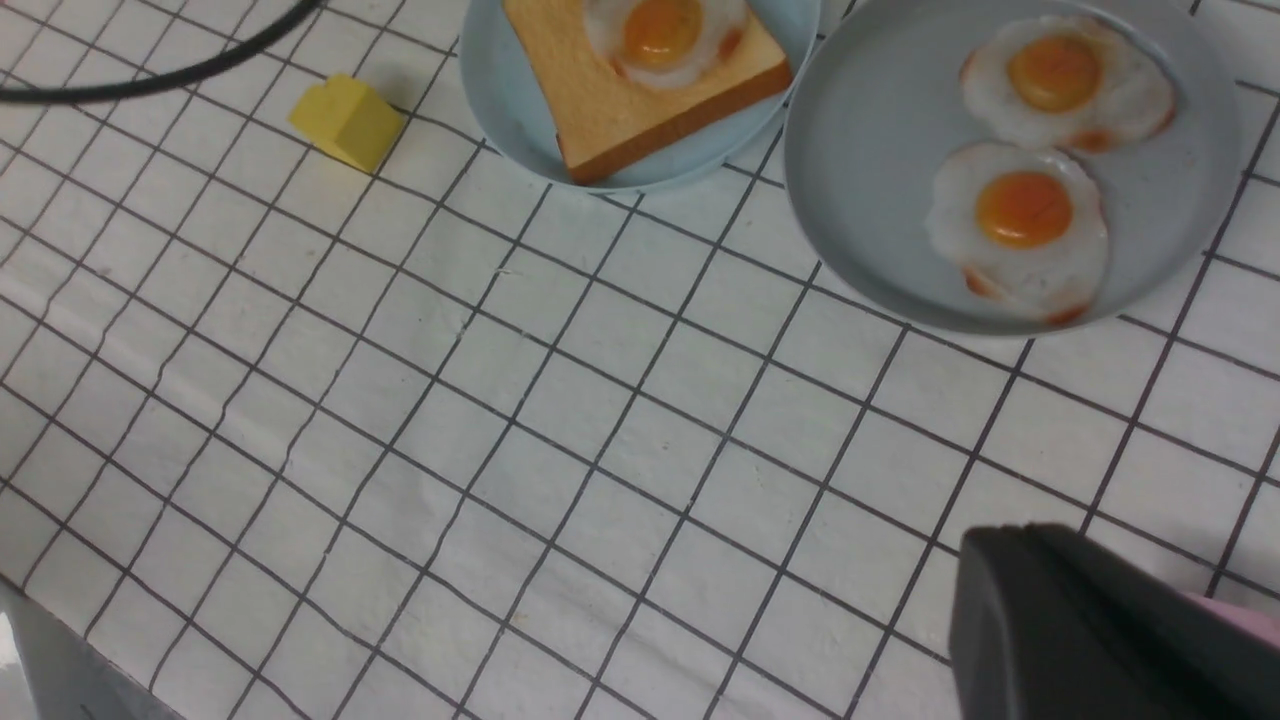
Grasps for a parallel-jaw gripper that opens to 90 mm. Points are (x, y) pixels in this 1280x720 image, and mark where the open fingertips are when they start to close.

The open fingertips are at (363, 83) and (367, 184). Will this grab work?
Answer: Yes

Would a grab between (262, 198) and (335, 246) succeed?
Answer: No

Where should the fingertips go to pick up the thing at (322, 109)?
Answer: [[315, 171], [398, 87]]

